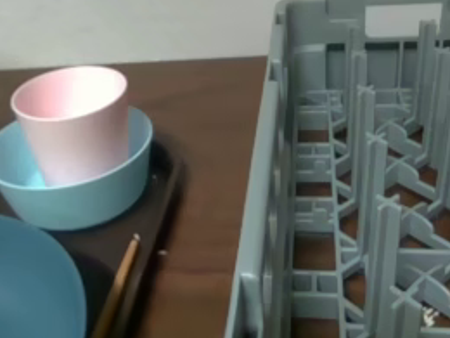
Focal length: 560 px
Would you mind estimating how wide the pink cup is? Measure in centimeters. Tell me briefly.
6.7 cm
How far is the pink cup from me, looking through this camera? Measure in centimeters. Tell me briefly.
Approximately 34.5 cm.
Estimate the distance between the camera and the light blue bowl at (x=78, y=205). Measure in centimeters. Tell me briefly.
Maybe 36.0 cm.
